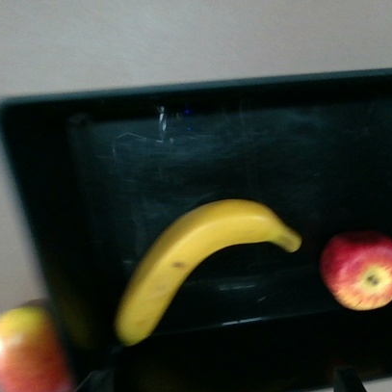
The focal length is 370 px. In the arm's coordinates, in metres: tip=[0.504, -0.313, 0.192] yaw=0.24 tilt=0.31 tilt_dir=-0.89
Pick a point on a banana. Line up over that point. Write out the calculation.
Banana: at (195, 260)
Where the gripper would land: (210, 244)
Offset right in the picture ≈ -0.015 m
Offset up in the picture ≈ -0.014 m
Picture right, in the arm's axes = (cos(yaw), sin(yaw)) = (cos(0.24), sin(0.24)) = (0.971, 0.238)
Picture up, in the arm's axes = (-sin(yaw), cos(yaw)) = (-0.238, 0.971)
Move = offset right × picture right + offset up × picture up = -0.015 × (0.971, 0.238) + (-0.014) × (-0.238, 0.971) = (-0.011, -0.017) m
Target = tip + move = (0.504, -0.313) + (-0.011, -0.017) = (0.493, -0.330) m
Distance to move = √((-0.011)² + (-0.017)²) = 0.02025 m
Lined up before moving (within 0.02 m)? 0.02025 ≥ 0.02, so no
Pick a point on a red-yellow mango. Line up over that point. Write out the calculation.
Red-yellow mango: at (24, 361)
Where the gripper would land: (210, 244)
Offset right in the picture ≈ -0.163 m
Offset up in the picture ≈ -0.090 m
Picture right, in the arm's axes = (cos(yaw), sin(yaw)) = (cos(0.24), sin(0.24)) = (0.971, 0.238)
Picture up, in the arm's axes = (-sin(yaw), cos(yaw)) = (-0.238, 0.971)
Move = offset right × picture right + offset up × picture up = -0.163 × (0.971, 0.238) + (-0.090) × (-0.238, 0.971) = (-0.137, -0.126) m
Target = tip + move = (0.504, -0.313) + (-0.137, -0.126) = (0.367, -0.439) m
Distance to move = √((-0.137)² + (-0.126)²) = 0.186 m
Lined up before moving (within 0.02 m)? 0.186 ≥ 0.02, so no
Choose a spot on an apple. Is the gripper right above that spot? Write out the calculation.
Apple: at (363, 271)
Where the gripper would land: (210, 244)
Offset right in the picture ≈ 0.125 m
Offset up in the picture ≈ -0.025 m
Picture right, in the arm's axes = (cos(yaw), sin(yaw)) = (cos(0.24), sin(0.24)) = (0.971, 0.238)
Picture up, in the arm's axes = (-sin(yaw), cos(yaw)) = (-0.238, 0.971)
Move = offset right × picture right + offset up × picture up = 0.125 × (0.971, 0.238) + (-0.025) × (-0.238, 0.971) = (0.127, 0.005) m
Target = tip + move = (0.504, -0.313) + (0.127, 0.005) = (0.631, -0.308) m
Distance to move = √(0.127² + 0.005²) = 0.127 m
Lined up (within 0.02 m)? 0.127 ≥ 0.02, so no
